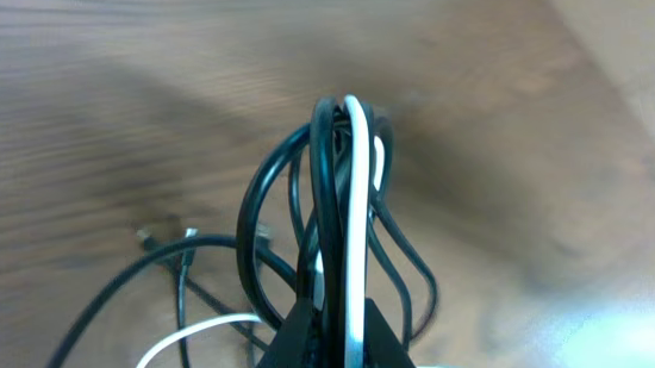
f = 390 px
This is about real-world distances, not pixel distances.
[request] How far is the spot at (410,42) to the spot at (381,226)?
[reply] It comes to 26 centimeters.
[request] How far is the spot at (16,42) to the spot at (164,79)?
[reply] It comes to 11 centimeters.
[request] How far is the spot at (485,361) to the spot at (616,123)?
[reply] It comes to 52 centimeters.
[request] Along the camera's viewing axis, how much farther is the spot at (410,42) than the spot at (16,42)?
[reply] The gap is 19 centimeters.
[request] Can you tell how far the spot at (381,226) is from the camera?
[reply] Approximately 36 centimeters.
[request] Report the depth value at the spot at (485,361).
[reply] 35 centimeters.
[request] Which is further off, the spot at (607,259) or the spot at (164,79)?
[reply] Probably the spot at (607,259).
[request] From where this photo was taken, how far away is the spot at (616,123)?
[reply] It's roughly 63 centimeters from the lens.
